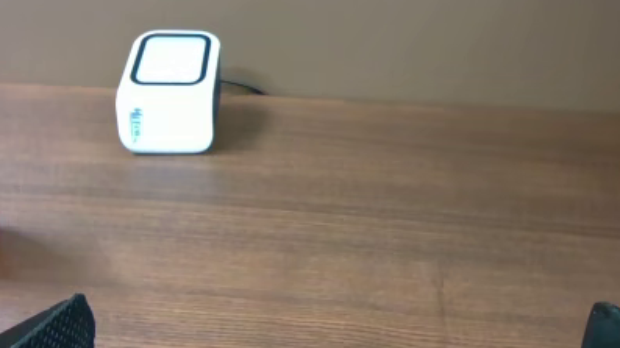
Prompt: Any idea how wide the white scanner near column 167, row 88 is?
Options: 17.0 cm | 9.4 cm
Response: 9.4 cm

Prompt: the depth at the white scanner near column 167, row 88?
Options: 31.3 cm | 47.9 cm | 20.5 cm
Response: 47.9 cm

